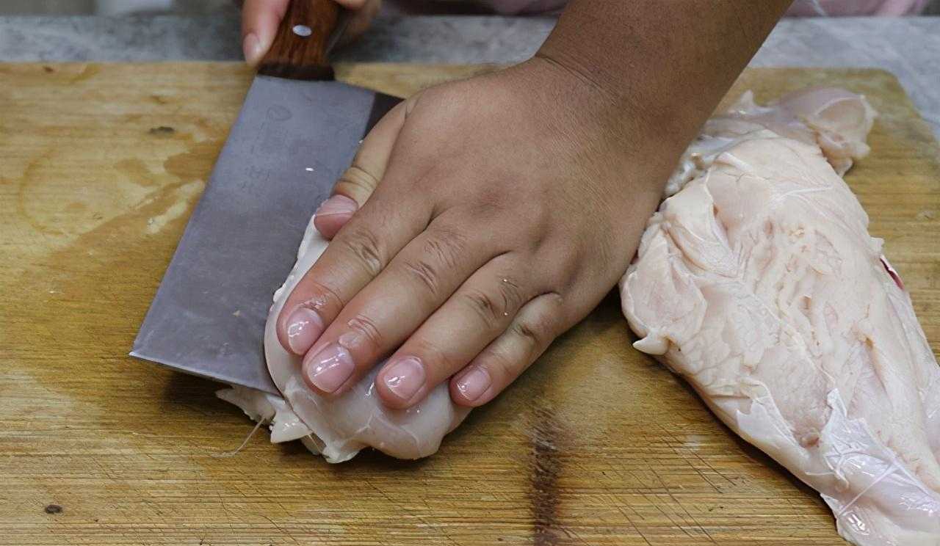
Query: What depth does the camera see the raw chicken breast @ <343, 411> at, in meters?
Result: 0.614 m
